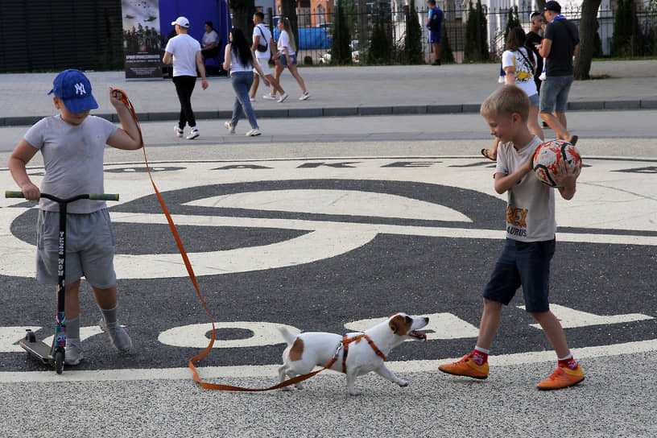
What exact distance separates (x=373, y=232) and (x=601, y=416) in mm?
4091

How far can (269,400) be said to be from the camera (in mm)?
3930

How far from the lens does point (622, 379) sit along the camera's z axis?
4.07 meters

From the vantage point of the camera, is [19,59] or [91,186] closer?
[91,186]

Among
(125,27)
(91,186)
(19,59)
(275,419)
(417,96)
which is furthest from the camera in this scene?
(19,59)

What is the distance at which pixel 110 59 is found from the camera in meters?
34.2

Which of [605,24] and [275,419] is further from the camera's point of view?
[605,24]

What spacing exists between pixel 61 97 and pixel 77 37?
1242 inches

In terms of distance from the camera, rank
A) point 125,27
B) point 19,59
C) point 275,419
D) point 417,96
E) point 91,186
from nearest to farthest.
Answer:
point 275,419
point 91,186
point 417,96
point 125,27
point 19,59

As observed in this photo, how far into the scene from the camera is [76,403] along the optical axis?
12.8ft

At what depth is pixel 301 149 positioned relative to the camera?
12852mm

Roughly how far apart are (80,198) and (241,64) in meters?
9.69

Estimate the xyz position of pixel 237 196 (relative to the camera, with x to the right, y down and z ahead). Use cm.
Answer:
(-99, -24, 928)

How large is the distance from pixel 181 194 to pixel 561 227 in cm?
415

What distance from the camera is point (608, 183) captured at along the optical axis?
938 centimetres

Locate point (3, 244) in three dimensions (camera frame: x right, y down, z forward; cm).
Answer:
(-282, 22, 738)

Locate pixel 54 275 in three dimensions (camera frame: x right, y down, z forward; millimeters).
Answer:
(-1466, 304, 4551)

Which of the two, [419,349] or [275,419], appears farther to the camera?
[419,349]

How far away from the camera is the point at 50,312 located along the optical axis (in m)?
5.45

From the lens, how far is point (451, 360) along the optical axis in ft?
14.7

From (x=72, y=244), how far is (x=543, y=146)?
7.98 feet

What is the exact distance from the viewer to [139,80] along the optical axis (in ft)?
88.1

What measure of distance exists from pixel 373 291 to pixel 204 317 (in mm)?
1204
